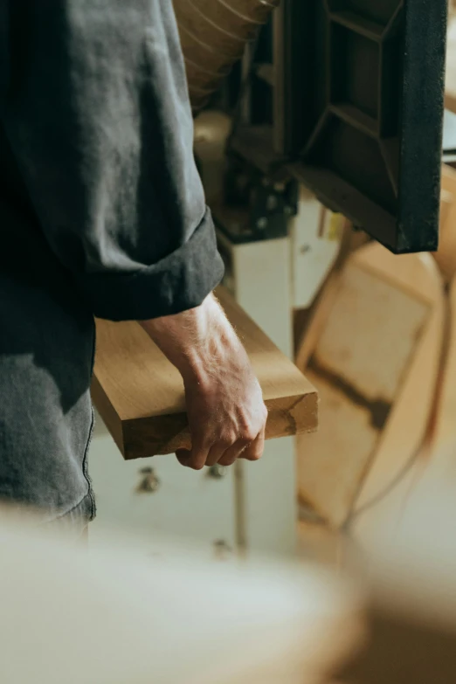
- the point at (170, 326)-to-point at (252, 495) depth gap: 0.67 m
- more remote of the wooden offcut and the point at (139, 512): The point at (139, 512)
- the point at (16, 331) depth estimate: 0.98 m
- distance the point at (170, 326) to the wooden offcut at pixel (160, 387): 0.17 m
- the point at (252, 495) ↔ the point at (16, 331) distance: 0.80 m
